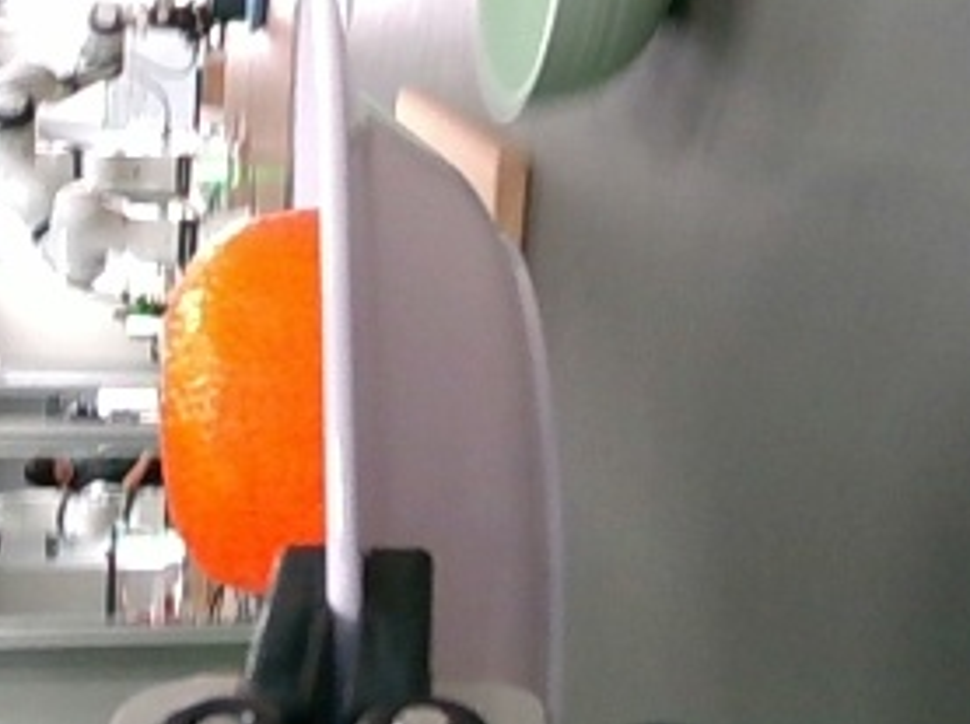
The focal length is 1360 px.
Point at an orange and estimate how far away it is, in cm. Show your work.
Pixel: (250, 400)
Opposite edges: (241, 225), (241, 589)
Apparent size = 589 - 225 = 364 px
Real size ≈ 6.1 cm
Distance from the camera = focal length × real size / apparent size = 1360 × 6.1 / 364 = 22.8 cm
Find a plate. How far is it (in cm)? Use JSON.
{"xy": [463, 372], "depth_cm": 18.1}
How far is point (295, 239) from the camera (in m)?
0.23
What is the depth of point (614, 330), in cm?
56.3
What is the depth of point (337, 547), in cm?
15.2
